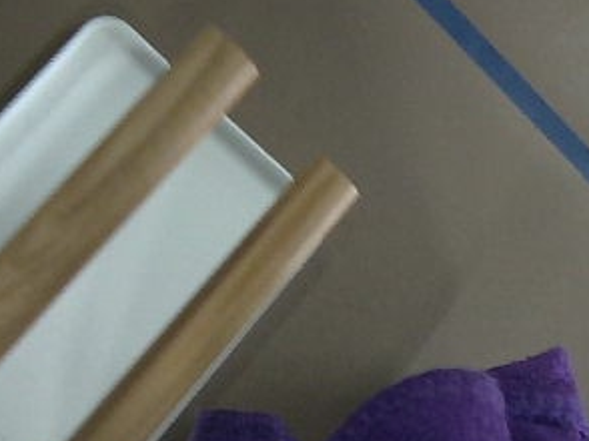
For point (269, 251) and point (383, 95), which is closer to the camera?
point (269, 251)

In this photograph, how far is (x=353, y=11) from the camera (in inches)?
13.60

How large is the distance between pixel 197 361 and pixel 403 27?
168mm

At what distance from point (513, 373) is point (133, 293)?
0.159 meters

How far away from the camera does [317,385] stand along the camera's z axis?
13.96 inches

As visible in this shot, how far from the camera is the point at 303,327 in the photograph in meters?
0.352

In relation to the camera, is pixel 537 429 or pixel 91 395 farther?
pixel 91 395

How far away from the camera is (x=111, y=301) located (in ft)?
1.101

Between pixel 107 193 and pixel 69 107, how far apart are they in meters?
0.135

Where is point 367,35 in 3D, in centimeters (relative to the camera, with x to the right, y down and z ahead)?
(2.7, -7.0, 34.7)

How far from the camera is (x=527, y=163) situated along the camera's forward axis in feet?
1.194

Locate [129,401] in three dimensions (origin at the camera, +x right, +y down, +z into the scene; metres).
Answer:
(-0.040, 0.044, 0.237)

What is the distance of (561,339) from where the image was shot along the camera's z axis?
14.67 inches

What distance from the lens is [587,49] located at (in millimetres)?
365

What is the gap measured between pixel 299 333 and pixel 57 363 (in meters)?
0.084

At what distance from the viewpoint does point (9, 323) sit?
200mm

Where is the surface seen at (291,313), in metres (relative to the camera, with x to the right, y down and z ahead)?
(-0.001, 0.034, 0.351)

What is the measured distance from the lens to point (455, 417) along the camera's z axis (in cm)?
17.8

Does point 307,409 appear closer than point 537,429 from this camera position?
No

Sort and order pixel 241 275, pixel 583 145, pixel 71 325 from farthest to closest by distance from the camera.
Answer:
pixel 583 145 → pixel 71 325 → pixel 241 275

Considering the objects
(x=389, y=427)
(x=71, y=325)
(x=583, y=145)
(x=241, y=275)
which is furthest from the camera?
(x=583, y=145)

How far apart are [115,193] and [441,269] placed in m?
0.187

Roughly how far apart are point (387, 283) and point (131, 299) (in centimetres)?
9.4
